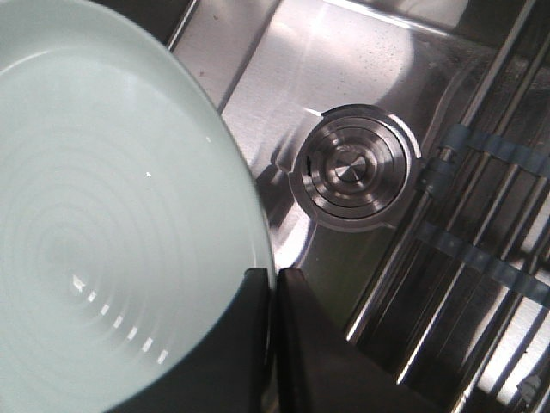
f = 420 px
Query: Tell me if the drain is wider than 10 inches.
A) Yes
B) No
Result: B
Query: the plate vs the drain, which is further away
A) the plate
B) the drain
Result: B
